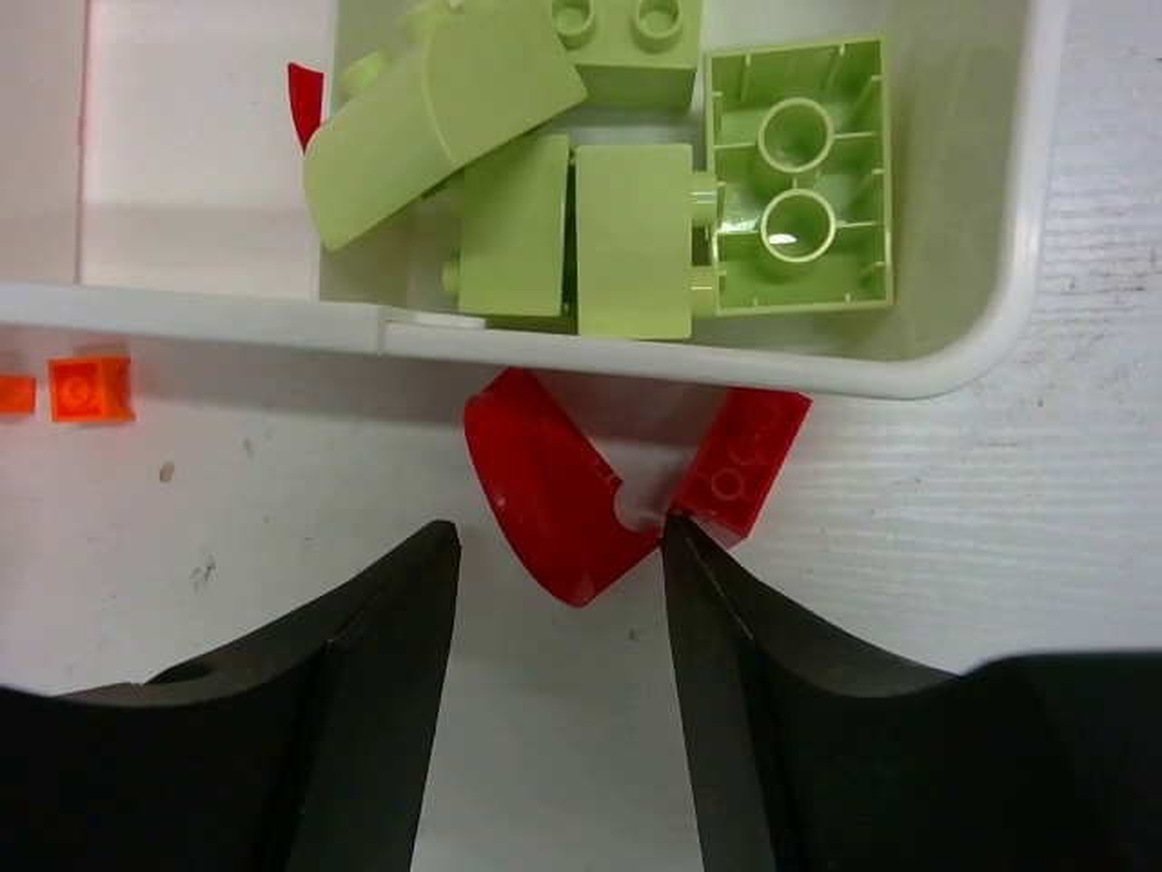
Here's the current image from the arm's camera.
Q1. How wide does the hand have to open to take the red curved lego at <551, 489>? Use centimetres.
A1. 2.6 centimeters.

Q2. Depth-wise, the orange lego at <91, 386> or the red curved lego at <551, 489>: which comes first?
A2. The red curved lego.

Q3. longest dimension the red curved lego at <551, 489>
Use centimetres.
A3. 4.8 centimeters.

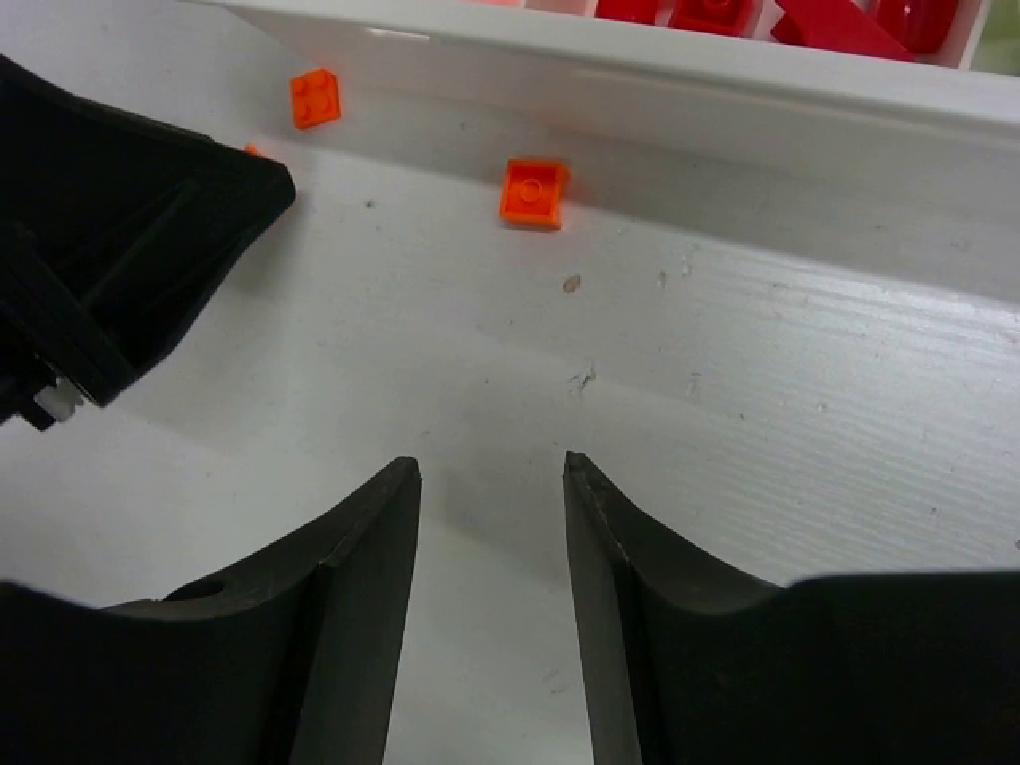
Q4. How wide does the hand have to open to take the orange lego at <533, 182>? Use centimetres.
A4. 1.6 centimeters.

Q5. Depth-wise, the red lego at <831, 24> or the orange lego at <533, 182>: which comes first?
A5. The red lego.

